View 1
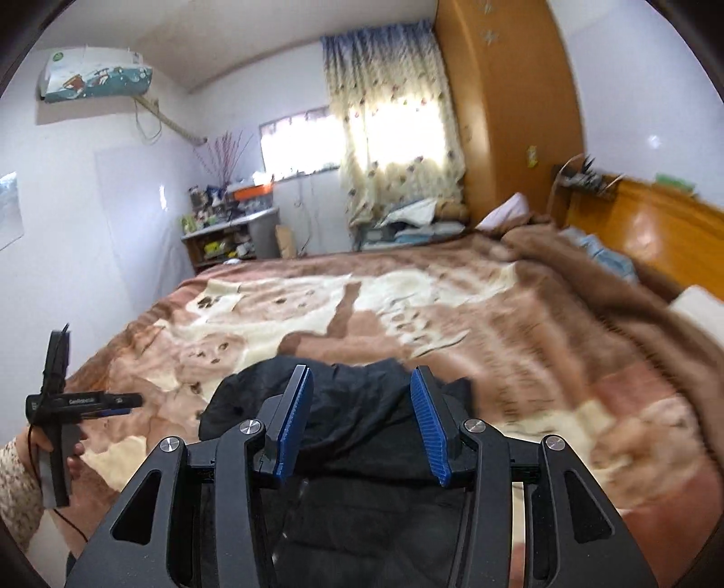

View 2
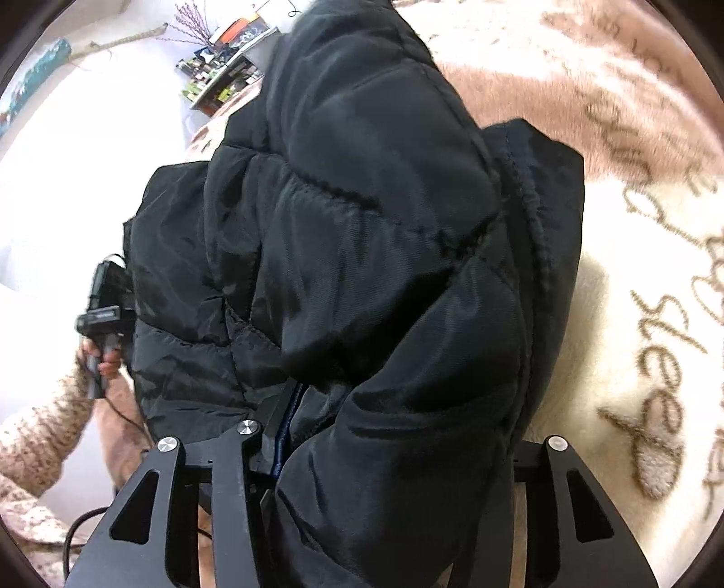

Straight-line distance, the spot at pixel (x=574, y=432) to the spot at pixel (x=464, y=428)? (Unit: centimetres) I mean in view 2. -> Looks like 8.2 centimeters.
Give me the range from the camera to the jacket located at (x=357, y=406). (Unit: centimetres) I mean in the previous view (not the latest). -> Its depth is about 45.3 centimeters.
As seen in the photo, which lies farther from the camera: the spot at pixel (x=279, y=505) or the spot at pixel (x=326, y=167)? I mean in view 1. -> That would be the spot at pixel (x=326, y=167).
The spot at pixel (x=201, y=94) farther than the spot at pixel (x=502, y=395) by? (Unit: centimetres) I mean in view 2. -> Roughly 124.4 centimeters.
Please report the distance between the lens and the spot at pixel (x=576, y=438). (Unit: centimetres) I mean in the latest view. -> 8.2 centimeters or so.
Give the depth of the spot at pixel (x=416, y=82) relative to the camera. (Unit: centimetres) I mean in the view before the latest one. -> That's 144.3 centimeters.
